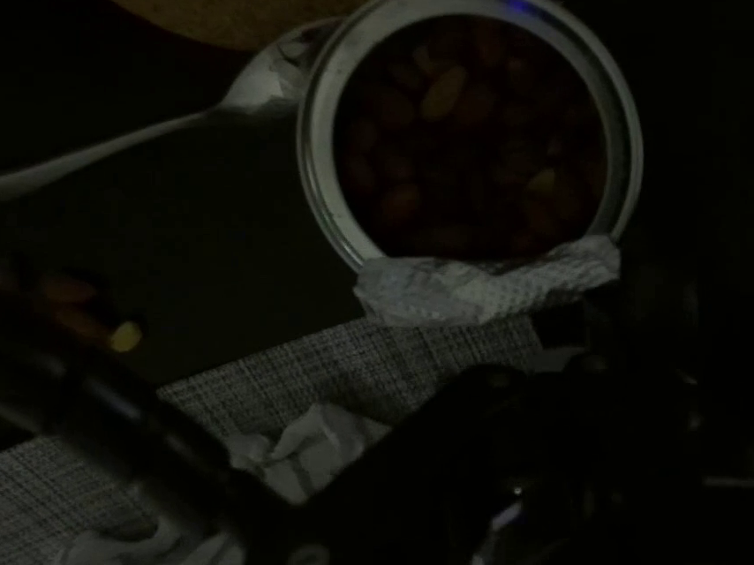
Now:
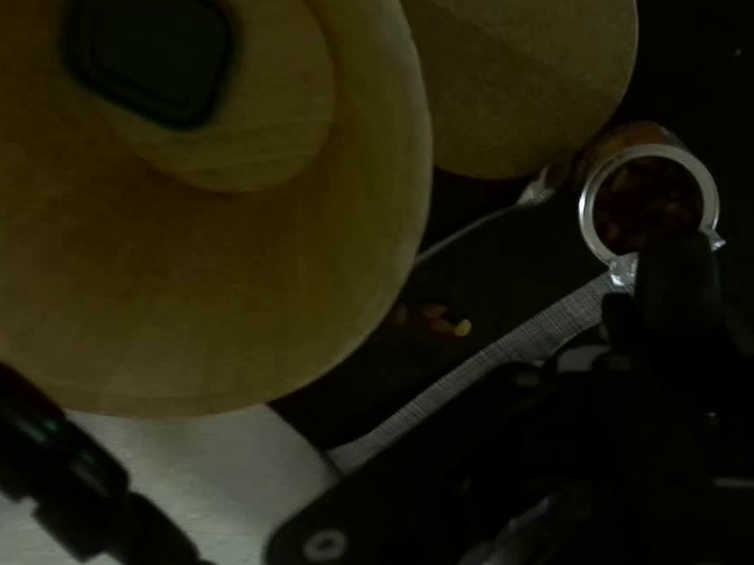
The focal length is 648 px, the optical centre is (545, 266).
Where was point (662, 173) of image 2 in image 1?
[540, 99]
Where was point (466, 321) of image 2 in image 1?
[132, 327]
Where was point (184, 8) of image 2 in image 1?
out of view
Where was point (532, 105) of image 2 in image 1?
out of view
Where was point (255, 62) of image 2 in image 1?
out of view
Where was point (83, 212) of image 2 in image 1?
out of view
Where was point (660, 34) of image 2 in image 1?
out of view
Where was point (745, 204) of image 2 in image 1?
[717, 231]
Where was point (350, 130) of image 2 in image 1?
out of view
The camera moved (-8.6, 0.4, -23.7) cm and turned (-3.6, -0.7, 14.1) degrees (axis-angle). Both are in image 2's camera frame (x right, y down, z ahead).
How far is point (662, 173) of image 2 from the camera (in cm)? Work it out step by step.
Match in image 1: (540, 99)
Lens distortion: small
Without the rotation = (540, 99) rotated by (3.6, 0.7, -14.1) degrees = (502, 61)
Shift in x = 502 − 662 = -160 px
Pixels from centre = 502 − 545 = -43 px
Depth = (focal length × move right − pixels from centre × move ahead) / shift = (648 × (-8.6) − (-43) × (-23.7)) / (-160) = (-5572.8 − 1019.1) / (-160) = -6591.9 / (-160) = 41.2 cm
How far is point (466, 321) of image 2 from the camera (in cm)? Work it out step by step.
Match in image 1: (132, 327)
Lens distortion: small
Without the rotation = (132, 327) rotated by (3.6, 0.7, -14.1) degrees = (168, 382)
Shift in x = 168 − 466 = -298 px
Pixels from centre = 168 − 545 = -377 px
Depth = (focal length × move right − pixels from centre × move ahead) / shift = (648 × (-8.6) − (-377) × (-23.7)) / (-298) = (-5572.8 − 8934.9) / (-298) = -14507.7 / (-298) = 48.7 cm
